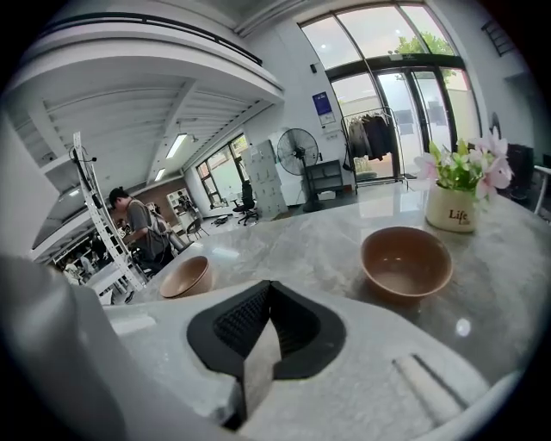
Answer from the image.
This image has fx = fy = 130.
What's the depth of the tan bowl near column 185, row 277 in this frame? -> about 26 cm
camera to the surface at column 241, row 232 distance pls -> about 46 cm
